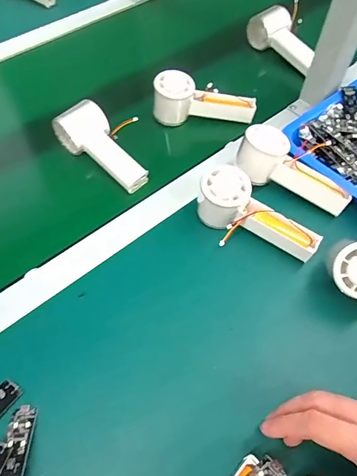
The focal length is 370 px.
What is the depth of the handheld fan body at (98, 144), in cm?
50.8
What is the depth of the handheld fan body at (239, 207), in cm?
43.8
